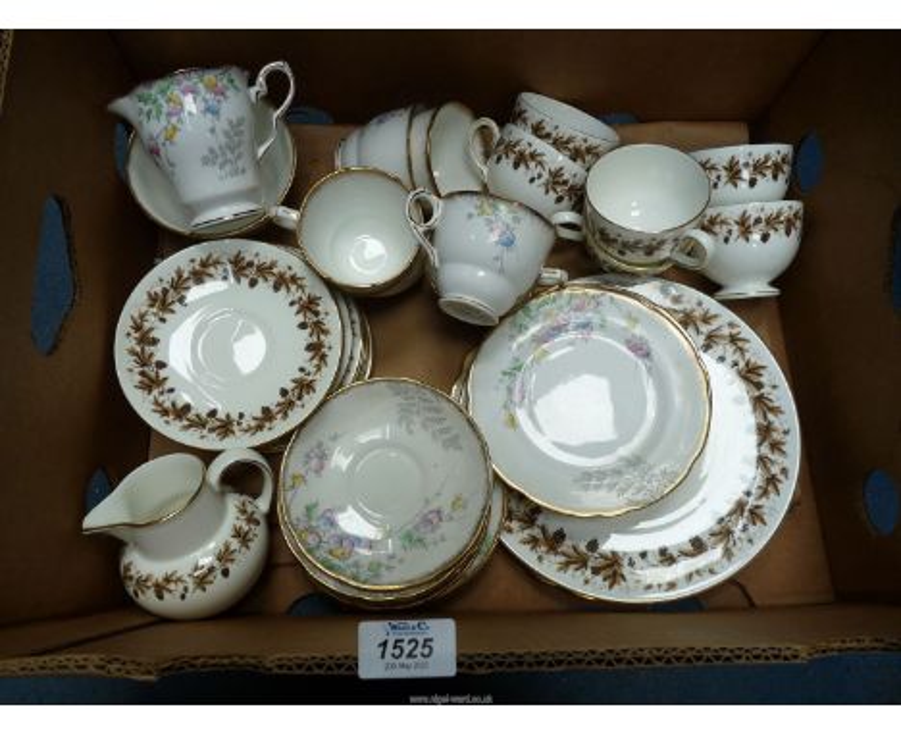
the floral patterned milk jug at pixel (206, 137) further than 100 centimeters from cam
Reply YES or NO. NO
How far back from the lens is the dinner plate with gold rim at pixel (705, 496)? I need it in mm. around 679 millimeters
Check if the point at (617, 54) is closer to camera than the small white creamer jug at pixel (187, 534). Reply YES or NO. NO
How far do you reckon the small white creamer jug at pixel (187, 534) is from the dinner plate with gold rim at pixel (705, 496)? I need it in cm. around 33.3 centimeters
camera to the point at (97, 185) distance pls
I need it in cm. around 69.6 centimeters
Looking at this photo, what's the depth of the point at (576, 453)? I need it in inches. around 26.8 inches
